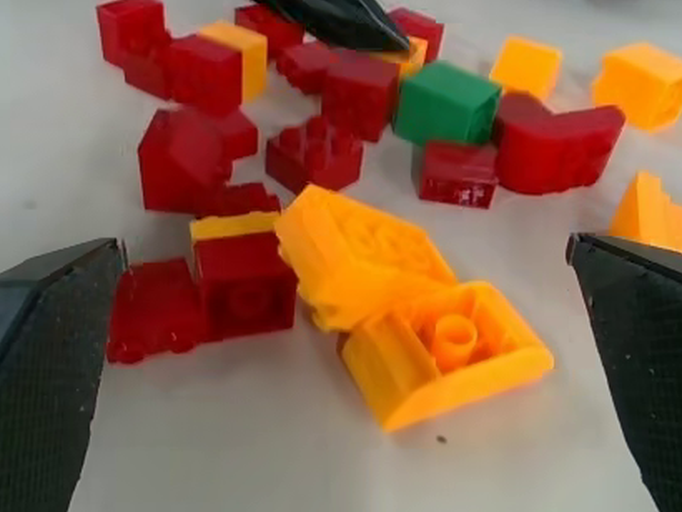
Q1. Estimate the camera's range to the spot at <125, 187>. Give it in m. Return JSON.
A1. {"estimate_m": 0.274}

Q2. Measure the spot at <72, 220> to the spot at <351, 230>, straight line. Give it in m. Return JSON.
A2. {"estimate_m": 0.125}

Q3. How far off is the spot at <351, 230> from whoever took this picture, in m? Return JSON.
A3. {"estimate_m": 0.200}

Q4. Identify whichever of the spot at <396, 95> and the spot at <258, 233> lies farther from the camera. Return JSON.
A4. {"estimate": "spot at <396, 95>"}

